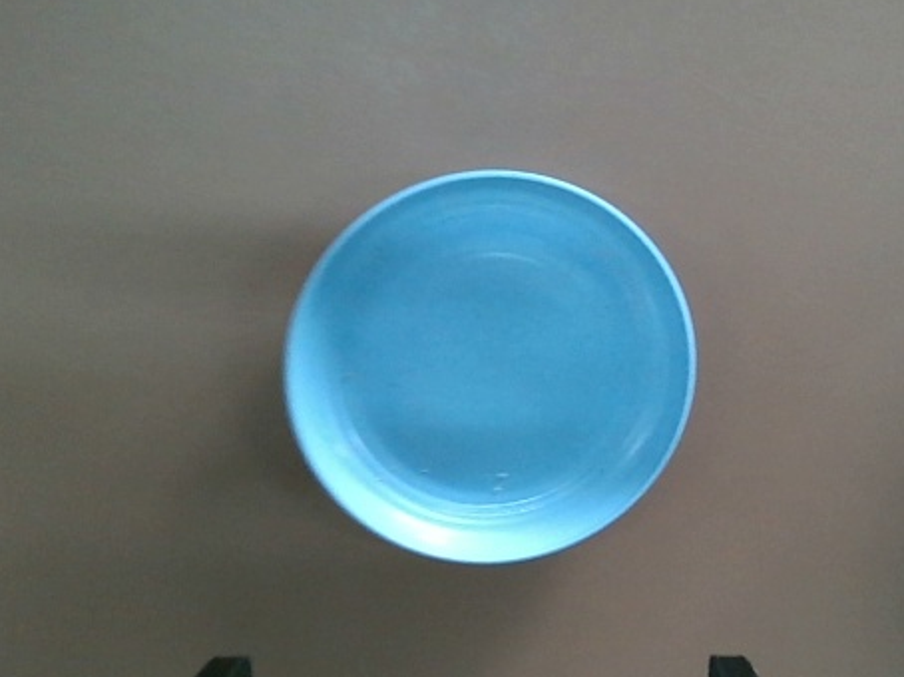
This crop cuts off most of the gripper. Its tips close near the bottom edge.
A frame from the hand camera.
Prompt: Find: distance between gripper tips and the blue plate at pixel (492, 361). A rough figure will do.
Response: 24 centimetres

